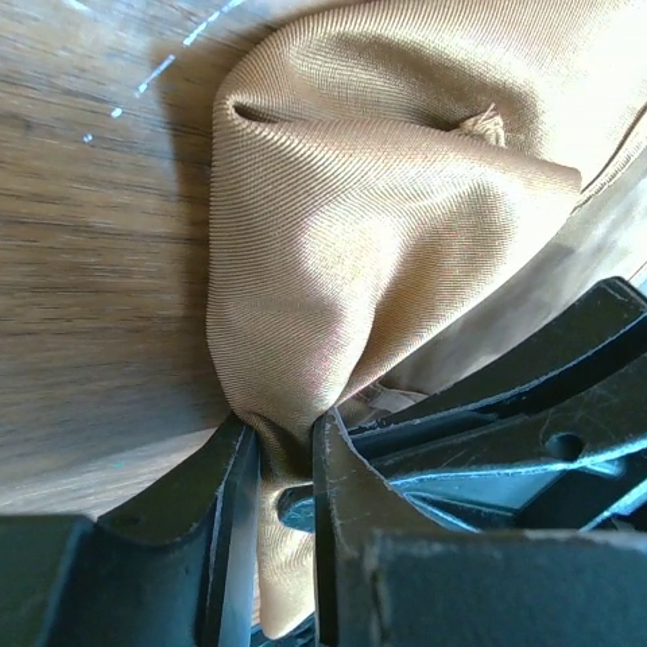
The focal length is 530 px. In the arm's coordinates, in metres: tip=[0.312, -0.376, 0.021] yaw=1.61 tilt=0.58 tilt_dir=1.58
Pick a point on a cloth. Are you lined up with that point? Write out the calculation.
Cloth: pixel (407, 147)
Spot straight below the gripper: (273, 395)
Error right in the image ≈ 0.021 m
Error up in the image ≈ 0.081 m
Image right, in the arm's axes = (cos(yaw), sin(yaw)) = (cos(1.61), sin(1.61)) = (-0.039, 0.999)
Image up, in the arm's axes = (-sin(yaw), cos(yaw)) = (-0.999, -0.039)
Move = error right * image right + error up * image up = 0.021 * (-0.039, 0.999) + 0.081 * (-0.999, -0.039) = (-0.082, 0.018) m
Goal = tip + move = (0.312, -0.376) + (-0.082, 0.018) = (0.230, -0.358) m
Length of the move = sqrt((-0.082)^2 + 0.018^2) = 0.084 m
Lined up (within 0.02 m)? 0.084 >= 0.02, so no
